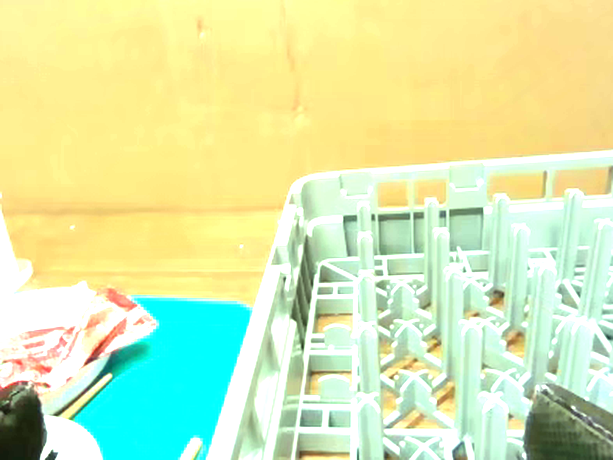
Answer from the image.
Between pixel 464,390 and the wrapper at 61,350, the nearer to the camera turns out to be pixel 464,390.
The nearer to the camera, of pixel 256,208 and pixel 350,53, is pixel 350,53.
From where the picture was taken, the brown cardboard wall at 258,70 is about 0.580 metres away.
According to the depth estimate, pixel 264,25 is 0.556 metres from the camera.
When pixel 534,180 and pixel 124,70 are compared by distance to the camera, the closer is pixel 534,180.
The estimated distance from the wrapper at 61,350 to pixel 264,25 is 0.393 metres.
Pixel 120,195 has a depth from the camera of 0.703 metres.
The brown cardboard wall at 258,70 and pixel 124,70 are 0.174 metres apart.
